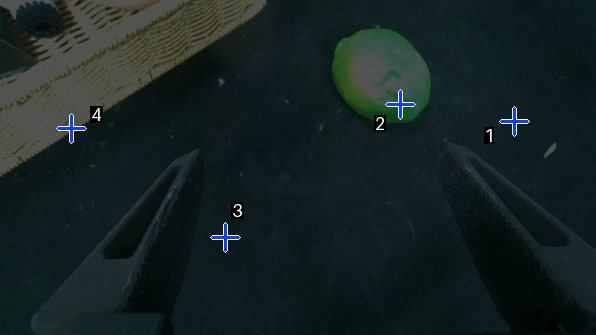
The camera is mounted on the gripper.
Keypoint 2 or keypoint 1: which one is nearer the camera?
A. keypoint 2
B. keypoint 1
A.
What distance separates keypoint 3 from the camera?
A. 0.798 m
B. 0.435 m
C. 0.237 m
C.
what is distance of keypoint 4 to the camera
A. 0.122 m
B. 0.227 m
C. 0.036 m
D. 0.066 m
B.
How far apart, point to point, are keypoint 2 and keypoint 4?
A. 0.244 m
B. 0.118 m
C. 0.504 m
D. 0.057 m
A.
